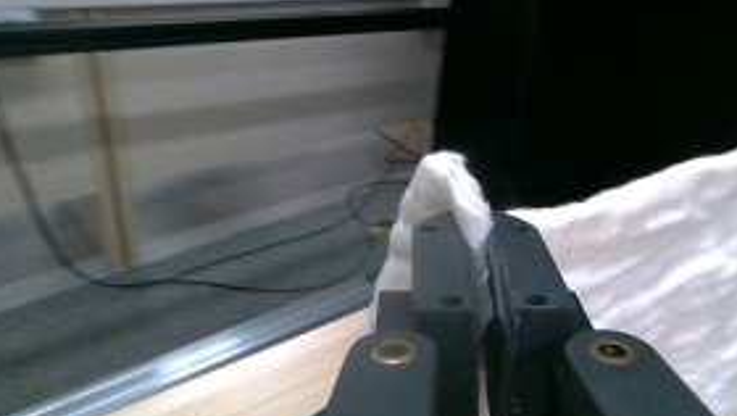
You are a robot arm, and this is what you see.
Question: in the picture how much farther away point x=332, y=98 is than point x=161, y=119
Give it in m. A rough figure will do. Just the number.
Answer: 0.3

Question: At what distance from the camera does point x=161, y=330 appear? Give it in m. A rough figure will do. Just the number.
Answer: 1.4

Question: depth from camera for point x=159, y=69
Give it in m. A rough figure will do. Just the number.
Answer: 1.3

